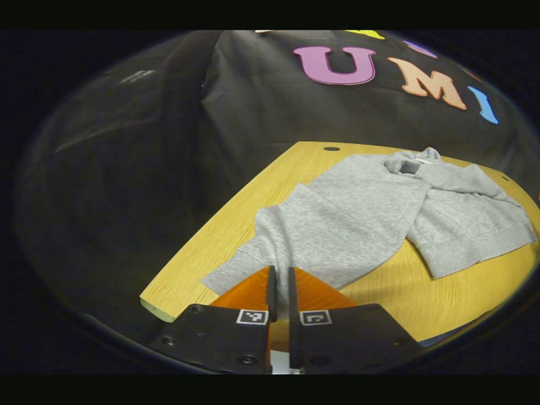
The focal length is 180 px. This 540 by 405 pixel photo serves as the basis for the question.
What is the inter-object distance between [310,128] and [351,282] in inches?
27.06

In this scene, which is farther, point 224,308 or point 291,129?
point 291,129

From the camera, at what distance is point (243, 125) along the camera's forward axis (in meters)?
0.706

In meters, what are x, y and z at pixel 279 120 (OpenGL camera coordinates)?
(0.032, 0.385, -0.673)

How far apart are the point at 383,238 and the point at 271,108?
2.255 ft

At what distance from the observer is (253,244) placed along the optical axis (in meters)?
0.187

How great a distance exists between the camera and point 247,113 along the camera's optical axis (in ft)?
2.192

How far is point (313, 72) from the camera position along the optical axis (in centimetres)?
50.3

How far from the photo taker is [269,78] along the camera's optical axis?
1.813ft

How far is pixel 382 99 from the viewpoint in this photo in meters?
0.493

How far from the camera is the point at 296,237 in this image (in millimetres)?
196

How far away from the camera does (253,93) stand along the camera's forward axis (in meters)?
0.604

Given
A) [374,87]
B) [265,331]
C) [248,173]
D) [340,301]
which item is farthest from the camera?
[248,173]

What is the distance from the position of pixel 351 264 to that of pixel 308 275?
6.1cm

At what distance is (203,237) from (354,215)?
8.01 inches

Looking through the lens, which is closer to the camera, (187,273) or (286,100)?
(187,273)

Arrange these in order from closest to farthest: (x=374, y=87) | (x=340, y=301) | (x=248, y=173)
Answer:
1. (x=340, y=301)
2. (x=374, y=87)
3. (x=248, y=173)

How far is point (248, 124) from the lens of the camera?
0.700 meters

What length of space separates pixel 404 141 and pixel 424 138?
10.0 centimetres

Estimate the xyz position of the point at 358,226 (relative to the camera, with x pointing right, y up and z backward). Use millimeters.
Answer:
(105, -32, -193)

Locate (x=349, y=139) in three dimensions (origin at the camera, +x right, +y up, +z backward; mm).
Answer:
(321, 298, -650)

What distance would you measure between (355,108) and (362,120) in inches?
2.48

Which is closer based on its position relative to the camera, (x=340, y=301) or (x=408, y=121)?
(x=340, y=301)
